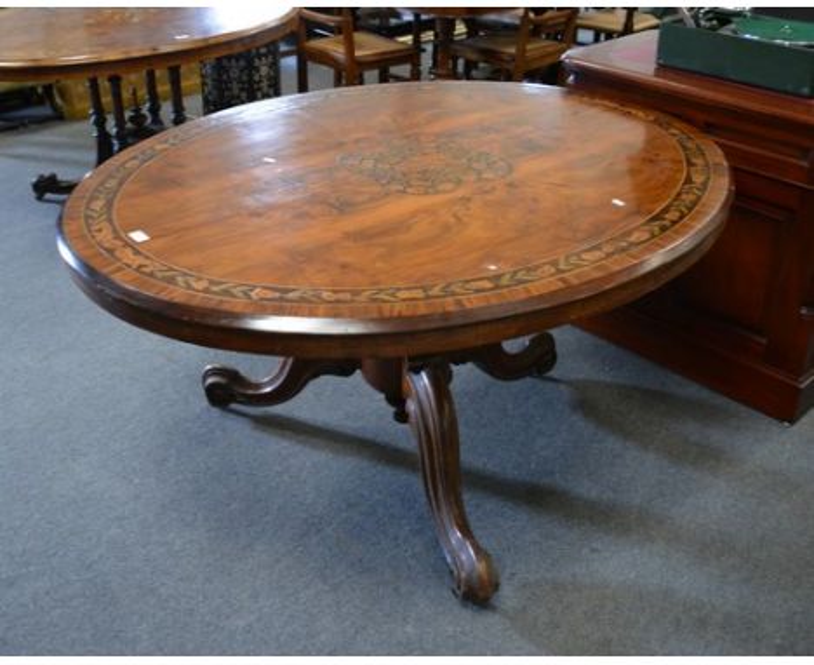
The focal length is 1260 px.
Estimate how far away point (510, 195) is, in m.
2.604
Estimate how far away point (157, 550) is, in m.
2.913
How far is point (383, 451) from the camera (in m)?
3.225
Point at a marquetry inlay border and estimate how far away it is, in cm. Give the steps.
Pixel: (380, 295)
Edges: (93, 242), (703, 195)
Size in the image = sqrt((703 - 93)**2 + (242 - 195)**2) = 612 px
Actual size ~ 118.0 cm
Distance from the camera = focal length * actual size / size in the image = 1260 * 118.0 / 612 = 242.9 cm
